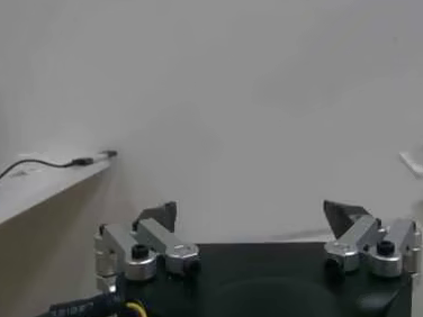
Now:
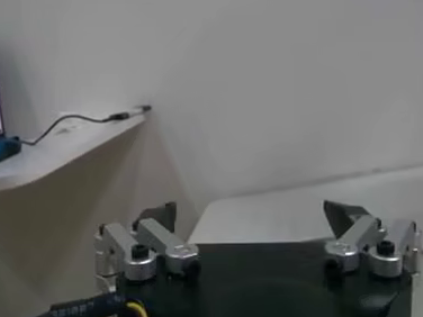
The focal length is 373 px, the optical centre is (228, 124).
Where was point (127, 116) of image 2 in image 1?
[91, 161]
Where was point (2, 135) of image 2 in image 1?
out of view
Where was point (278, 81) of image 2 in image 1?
[248, 133]
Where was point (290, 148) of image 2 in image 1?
[258, 202]
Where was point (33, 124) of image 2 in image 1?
out of view
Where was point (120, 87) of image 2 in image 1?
[86, 130]
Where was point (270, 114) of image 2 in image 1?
[239, 165]
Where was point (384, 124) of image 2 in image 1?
[352, 180]
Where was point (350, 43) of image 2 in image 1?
[320, 99]
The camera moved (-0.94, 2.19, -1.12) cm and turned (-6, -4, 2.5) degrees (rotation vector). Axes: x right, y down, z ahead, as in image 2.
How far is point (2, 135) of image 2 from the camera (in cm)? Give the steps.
In image 1: out of view, so can't triangulate
Estimated depth ≈ 72.0 cm
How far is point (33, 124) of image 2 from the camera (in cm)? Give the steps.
In image 1: out of view, so can't triangulate
Estimated depth ≈ 78.5 cm
